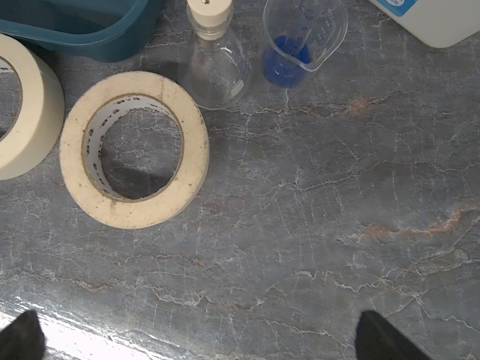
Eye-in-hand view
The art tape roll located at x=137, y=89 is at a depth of 26 cm.
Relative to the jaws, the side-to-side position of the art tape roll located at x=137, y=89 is 5 cm to the left.
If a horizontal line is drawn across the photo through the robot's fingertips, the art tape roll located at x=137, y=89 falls above it.
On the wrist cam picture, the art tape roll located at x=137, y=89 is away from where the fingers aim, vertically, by 1 cm up.
